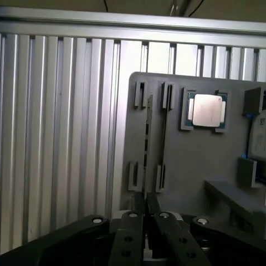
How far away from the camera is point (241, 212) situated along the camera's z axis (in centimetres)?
21.0

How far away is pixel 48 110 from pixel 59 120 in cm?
2.0

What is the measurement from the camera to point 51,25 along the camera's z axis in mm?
303

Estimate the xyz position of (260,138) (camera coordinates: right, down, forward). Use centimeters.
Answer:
(16.1, 0.7, 27.9)

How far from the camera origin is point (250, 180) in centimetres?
27.6

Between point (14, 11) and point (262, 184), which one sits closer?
point (262, 184)

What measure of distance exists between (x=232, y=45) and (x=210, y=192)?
212mm

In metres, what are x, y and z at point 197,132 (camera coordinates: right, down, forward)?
(0.089, -0.001, 0.306)

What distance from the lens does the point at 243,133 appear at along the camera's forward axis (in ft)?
1.011

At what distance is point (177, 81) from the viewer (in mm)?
304

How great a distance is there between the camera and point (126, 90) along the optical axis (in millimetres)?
308

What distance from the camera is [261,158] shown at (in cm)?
27.4

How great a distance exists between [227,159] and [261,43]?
0.173m

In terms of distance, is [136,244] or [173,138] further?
[173,138]

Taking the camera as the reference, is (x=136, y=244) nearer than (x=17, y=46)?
Yes

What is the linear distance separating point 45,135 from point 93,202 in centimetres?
11.7

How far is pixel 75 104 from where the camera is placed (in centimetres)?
30.7
